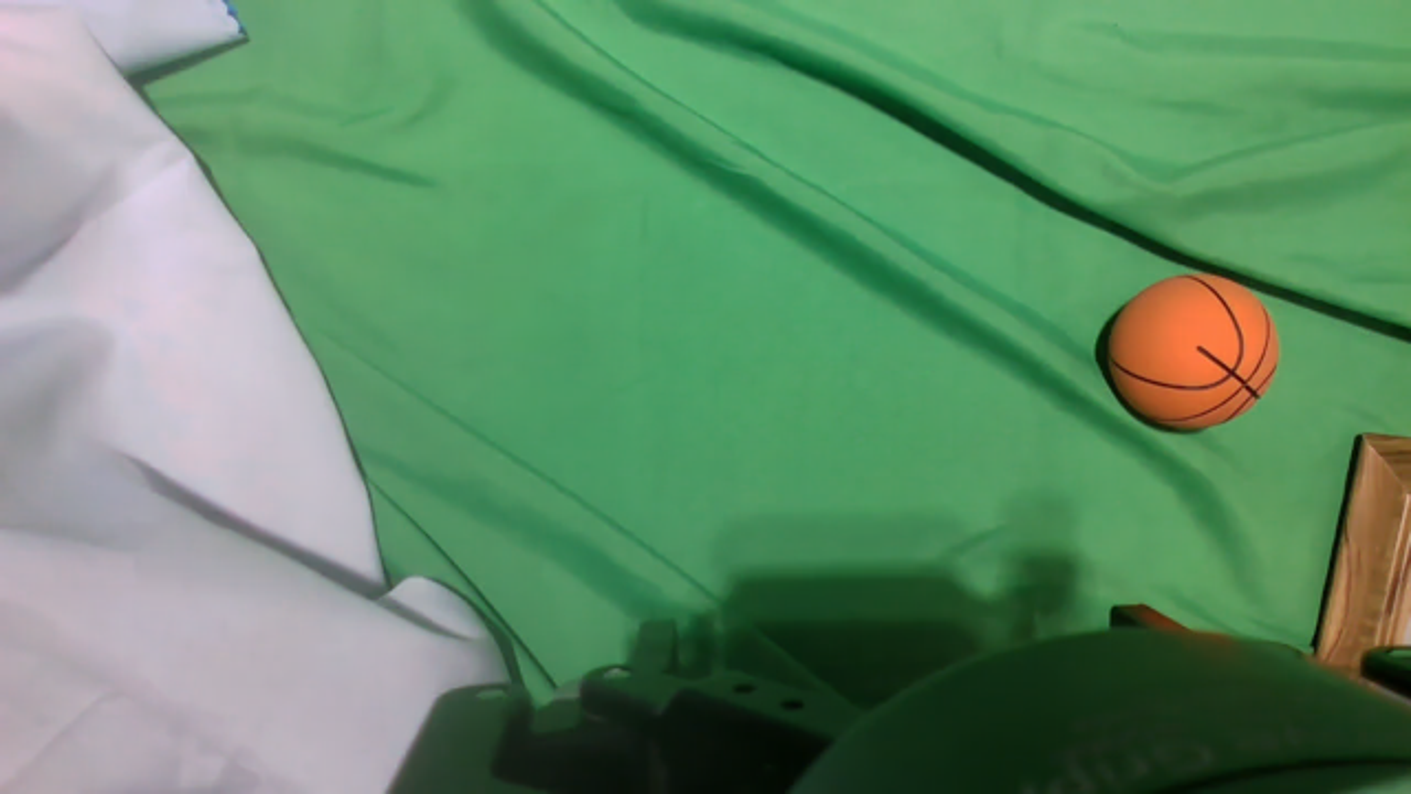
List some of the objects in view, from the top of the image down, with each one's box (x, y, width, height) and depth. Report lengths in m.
- green cloth: [150, 0, 1261, 701], 0.422 m
- white cloth: [0, 7, 503, 787], 0.334 m
- orange basketball: [1109, 273, 170, 157], 0.371 m

